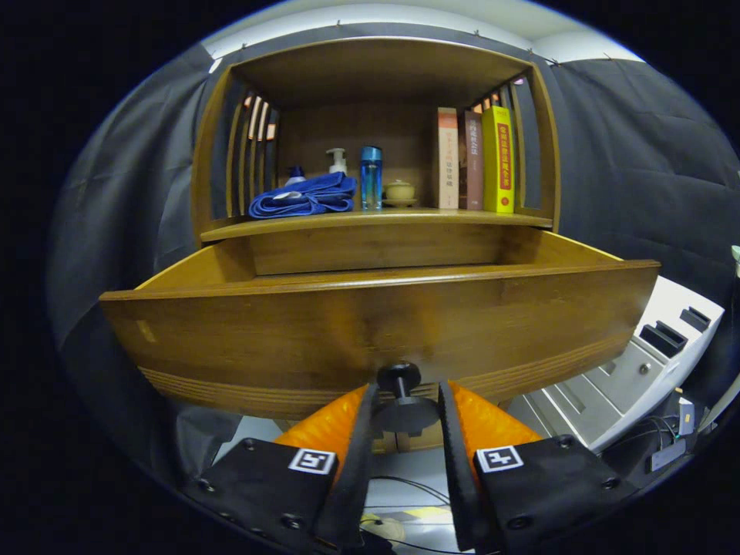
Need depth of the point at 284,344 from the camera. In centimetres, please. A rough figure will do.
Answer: 14
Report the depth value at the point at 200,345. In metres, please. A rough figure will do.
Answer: 0.14
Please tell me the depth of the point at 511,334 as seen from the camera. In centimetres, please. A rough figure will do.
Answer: 14
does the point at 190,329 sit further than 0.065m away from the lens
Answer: Yes.
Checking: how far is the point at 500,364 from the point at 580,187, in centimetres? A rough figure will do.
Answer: 122
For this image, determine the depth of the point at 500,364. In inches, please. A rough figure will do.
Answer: 6
